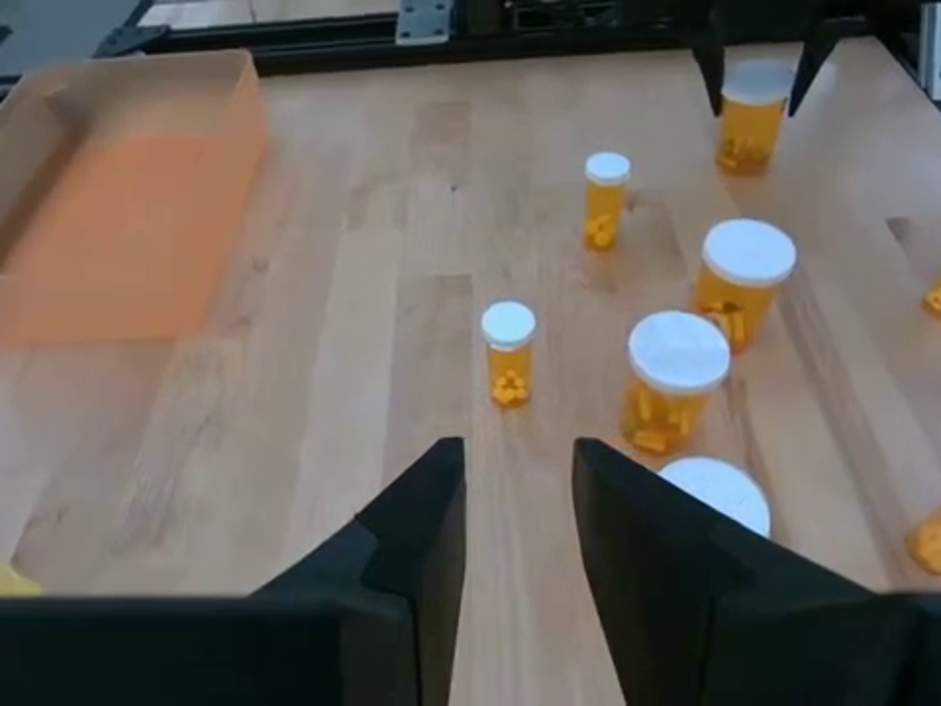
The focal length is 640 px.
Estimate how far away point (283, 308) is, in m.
0.41
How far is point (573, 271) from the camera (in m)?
0.41
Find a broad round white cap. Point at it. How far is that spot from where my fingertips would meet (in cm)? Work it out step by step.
Where the fingertips would meet: pixel (522, 470), depth ≈ 11.0 cm
Broad round white cap: pixel (747, 246), depth ≈ 32.7 cm
Forward = object depth − fingertip depth = 32.7 − 11.0 = 21.7 cm
Right of the fingertips ≈ 13.7 cm
Down from the fingertips ≈ -7.8 cm
Distance = √(forward² + right² + down²) = √(21.7² + 13.7² + (-7.8)²) = 26.8 cm
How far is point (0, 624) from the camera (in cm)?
3.6
